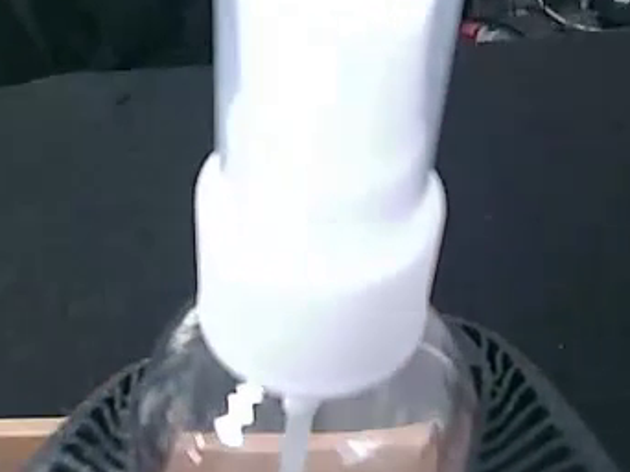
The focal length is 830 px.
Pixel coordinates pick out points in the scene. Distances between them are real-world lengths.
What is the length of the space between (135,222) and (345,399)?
303mm

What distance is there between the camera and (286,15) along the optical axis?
0.245 feet

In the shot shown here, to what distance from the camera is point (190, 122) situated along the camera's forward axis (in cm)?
43.9

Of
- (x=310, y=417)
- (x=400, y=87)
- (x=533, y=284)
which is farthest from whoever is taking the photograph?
(x=533, y=284)

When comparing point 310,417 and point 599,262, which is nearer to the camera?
point 310,417

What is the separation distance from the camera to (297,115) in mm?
80

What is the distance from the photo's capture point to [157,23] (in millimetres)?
713

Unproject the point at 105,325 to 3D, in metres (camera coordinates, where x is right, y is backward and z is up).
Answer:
(-0.086, -0.348, -0.037)

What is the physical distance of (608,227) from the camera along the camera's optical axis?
331 millimetres

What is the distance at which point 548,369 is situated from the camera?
0.289 m

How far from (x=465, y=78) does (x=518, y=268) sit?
0.442ft

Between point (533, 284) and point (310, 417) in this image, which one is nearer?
point (310, 417)

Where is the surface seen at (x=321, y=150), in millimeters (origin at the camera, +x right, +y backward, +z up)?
(1, -81, 8)

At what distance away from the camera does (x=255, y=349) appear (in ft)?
0.318

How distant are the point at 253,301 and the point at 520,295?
0.783ft

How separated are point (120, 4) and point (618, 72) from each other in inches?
17.03

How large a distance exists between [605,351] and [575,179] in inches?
3.60

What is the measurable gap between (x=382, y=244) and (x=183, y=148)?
34.6 cm

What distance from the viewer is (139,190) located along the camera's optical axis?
0.407m

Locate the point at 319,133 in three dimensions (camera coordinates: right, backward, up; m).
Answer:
(0.000, -0.080, 0.010)

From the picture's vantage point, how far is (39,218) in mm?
406

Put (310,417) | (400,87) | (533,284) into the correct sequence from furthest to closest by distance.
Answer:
(533,284) → (310,417) → (400,87)

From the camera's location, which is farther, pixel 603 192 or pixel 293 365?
pixel 603 192
